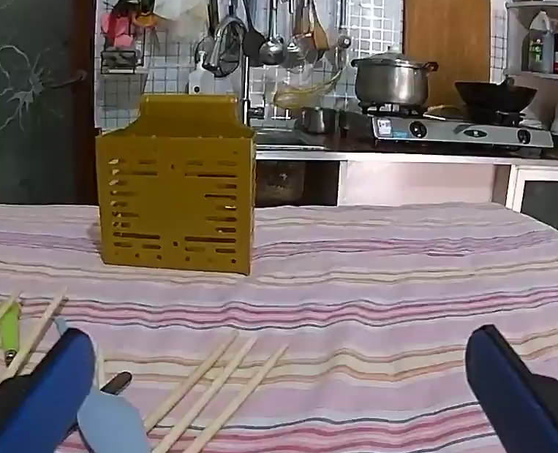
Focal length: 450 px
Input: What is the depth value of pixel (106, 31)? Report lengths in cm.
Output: 149.4
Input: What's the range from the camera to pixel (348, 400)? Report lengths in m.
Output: 0.256
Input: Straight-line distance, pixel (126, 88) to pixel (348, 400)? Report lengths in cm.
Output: 161.3
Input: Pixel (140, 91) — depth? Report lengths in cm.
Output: 160.8
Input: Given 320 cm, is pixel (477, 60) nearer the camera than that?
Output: Yes.
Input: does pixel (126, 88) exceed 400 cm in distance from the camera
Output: No.
